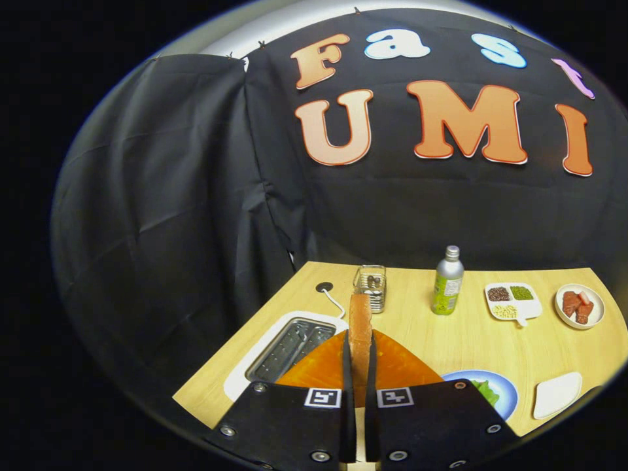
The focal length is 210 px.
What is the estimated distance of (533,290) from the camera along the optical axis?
334 millimetres

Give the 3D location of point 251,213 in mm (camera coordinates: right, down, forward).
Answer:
(-285, -113, 938)

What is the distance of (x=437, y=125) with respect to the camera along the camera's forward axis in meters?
0.48

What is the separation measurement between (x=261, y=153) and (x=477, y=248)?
3.265 ft

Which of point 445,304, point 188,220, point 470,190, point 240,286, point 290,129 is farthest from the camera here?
point 240,286

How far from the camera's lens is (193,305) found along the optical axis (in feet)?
2.33

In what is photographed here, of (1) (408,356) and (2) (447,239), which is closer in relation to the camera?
(1) (408,356)

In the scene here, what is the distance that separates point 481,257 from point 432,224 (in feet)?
0.76

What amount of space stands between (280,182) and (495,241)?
924 millimetres

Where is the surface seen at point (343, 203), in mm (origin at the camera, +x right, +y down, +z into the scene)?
(115, -149, 841)

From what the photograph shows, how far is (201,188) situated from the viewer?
738mm

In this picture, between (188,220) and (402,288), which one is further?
(188,220)

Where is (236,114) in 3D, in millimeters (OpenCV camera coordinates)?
(-388, -620, 778)

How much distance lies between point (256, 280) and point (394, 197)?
0.73 metres

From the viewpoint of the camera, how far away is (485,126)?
0.39 m

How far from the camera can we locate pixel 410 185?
2.098 feet

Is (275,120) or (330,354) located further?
(275,120)

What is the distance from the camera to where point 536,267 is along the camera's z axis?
44.3 centimetres

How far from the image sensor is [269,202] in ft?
3.24

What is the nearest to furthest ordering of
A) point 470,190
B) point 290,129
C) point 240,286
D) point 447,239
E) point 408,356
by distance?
point 408,356, point 470,190, point 447,239, point 290,129, point 240,286

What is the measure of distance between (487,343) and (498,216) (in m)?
0.46

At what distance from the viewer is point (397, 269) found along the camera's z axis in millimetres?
680

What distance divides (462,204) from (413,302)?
0.39 metres
